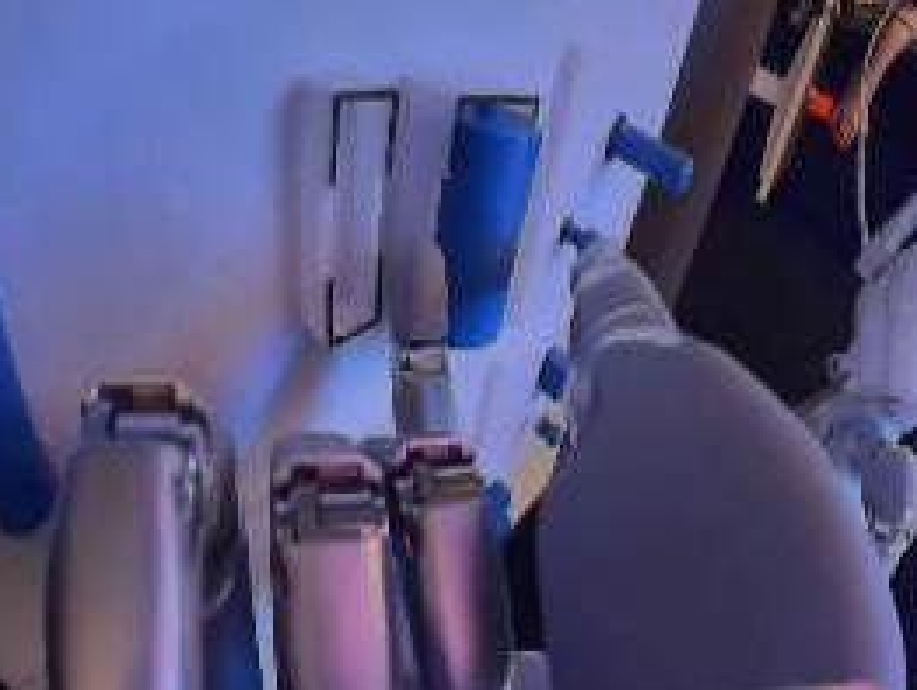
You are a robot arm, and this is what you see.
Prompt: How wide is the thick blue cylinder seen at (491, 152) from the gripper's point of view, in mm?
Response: The thick blue cylinder seen at (491, 152): about 23 millimetres.

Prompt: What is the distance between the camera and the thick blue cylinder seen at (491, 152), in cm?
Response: I'd say 12.3 centimetres.

